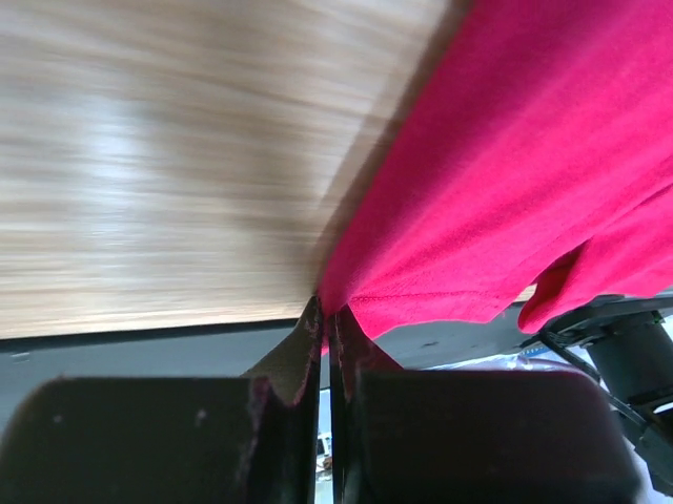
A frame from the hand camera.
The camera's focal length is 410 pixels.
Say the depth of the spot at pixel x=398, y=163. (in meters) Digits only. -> 0.090
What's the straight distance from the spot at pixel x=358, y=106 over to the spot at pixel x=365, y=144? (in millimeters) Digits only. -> 10
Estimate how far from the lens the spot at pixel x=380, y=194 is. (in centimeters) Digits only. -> 10.0
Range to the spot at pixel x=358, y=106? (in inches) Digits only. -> 2.9
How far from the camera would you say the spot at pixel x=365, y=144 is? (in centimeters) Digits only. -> 8.3
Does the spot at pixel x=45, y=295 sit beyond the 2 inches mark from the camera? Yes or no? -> yes
